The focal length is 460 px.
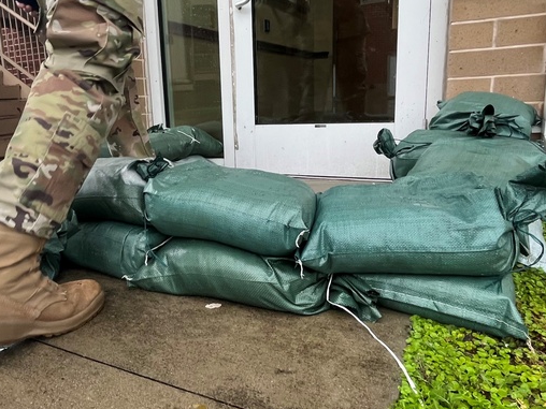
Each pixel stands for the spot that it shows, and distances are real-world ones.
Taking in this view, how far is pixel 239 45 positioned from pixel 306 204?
1.62m

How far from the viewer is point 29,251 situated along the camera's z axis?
2.87 ft

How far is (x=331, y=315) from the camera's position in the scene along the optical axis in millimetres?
1126

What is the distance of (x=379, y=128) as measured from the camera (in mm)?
2319

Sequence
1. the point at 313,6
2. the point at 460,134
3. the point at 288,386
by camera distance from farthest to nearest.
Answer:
the point at 313,6, the point at 460,134, the point at 288,386

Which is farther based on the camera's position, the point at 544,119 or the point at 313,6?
the point at 313,6

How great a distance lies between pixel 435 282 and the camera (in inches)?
42.7

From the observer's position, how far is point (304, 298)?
3.66ft

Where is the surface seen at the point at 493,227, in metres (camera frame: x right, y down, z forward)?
(0.44, 0.04, 1.02)

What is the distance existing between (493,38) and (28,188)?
6.22 ft

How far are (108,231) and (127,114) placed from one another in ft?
1.82

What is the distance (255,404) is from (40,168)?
1.97 feet

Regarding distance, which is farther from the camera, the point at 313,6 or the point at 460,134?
the point at 313,6

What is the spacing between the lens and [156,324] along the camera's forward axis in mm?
1060

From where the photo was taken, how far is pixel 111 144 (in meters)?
1.66

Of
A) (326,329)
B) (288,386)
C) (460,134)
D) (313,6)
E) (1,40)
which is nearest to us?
(288,386)

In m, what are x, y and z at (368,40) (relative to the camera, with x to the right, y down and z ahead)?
(0.46, -0.83, 2.36)

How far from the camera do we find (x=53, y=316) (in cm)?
96

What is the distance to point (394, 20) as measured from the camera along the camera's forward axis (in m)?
2.27

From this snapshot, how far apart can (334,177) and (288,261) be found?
4.51 ft

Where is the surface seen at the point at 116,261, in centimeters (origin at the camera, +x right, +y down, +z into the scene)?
(-46, 17, 128)

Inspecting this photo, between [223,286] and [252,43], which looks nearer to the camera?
[223,286]

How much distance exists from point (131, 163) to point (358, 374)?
0.77 m
